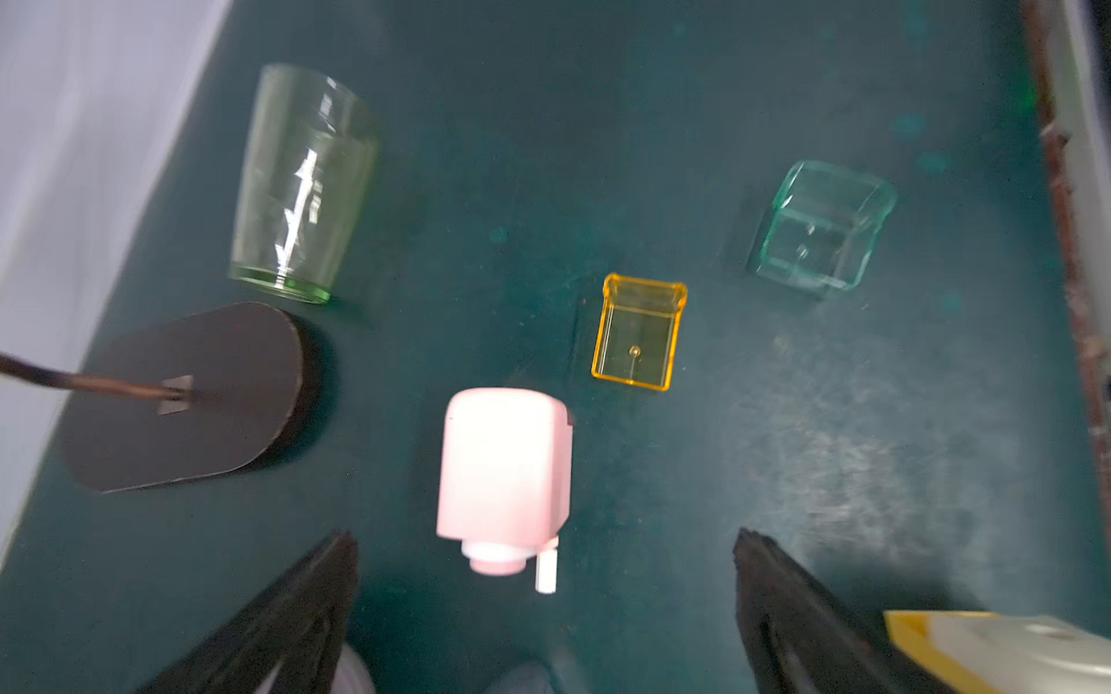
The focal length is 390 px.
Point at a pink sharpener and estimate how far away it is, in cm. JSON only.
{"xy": [507, 427], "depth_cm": 17.8}
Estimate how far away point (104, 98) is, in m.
0.360
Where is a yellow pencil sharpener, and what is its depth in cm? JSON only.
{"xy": [642, 312], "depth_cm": 25.7}
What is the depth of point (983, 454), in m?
0.203
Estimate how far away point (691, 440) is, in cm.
23.4
